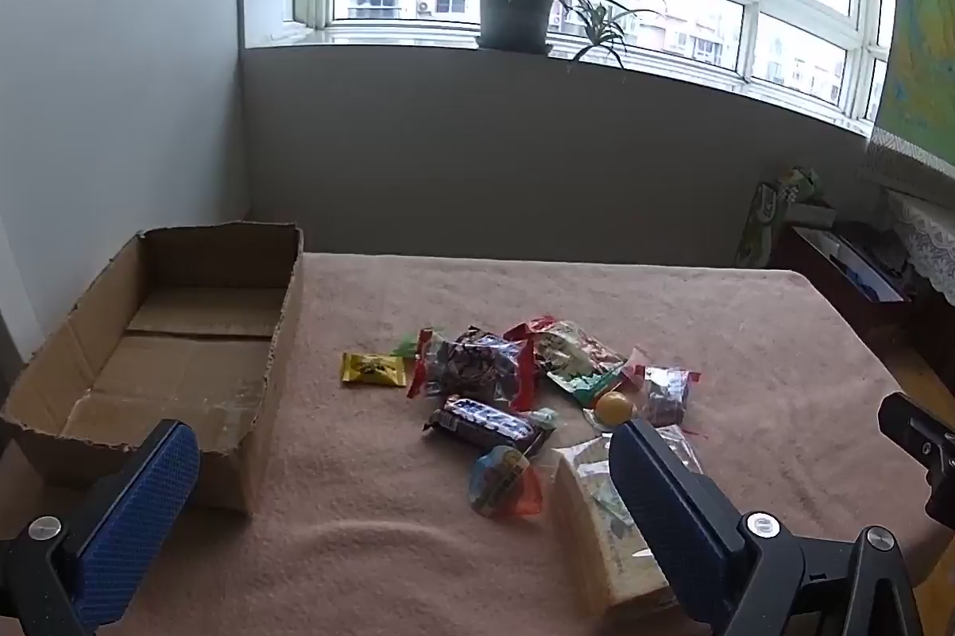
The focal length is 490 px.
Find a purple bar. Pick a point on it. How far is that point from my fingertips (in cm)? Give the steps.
Where the fingertips would meet: pixel (404, 408), depth ≈ 13.1 cm
Purple bar: pixel (481, 419), depth ≈ 29.6 cm
Forward = object depth - fingertip depth = 29.6 - 13.1 = 16.5 cm
Right of the fingertips ≈ 4.8 cm
Down from the fingertips ≈ 5.2 cm
Distance = √(forward² + right² + down²) = √(16.5² + 4.8² + 5.2²) = 18.0 cm
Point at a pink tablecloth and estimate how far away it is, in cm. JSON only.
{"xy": [376, 586], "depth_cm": 21.4}
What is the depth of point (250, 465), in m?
0.234
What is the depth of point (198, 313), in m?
0.405
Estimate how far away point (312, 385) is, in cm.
34.5
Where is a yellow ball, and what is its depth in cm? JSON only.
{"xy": [615, 407], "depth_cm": 31.3}
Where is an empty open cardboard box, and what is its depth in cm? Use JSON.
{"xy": [175, 365], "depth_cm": 34.6}
